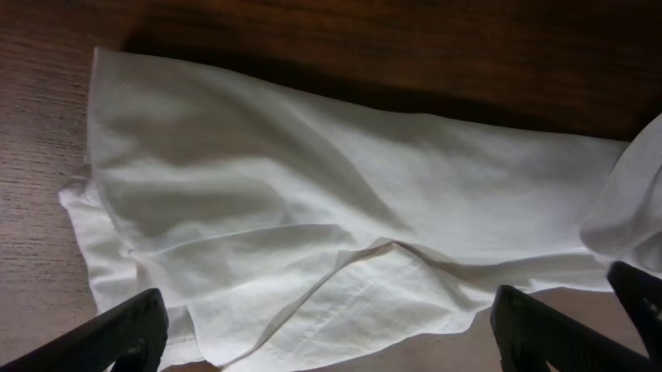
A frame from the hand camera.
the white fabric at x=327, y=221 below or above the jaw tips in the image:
above
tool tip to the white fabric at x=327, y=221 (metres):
0.067
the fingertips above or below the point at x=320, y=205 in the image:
below
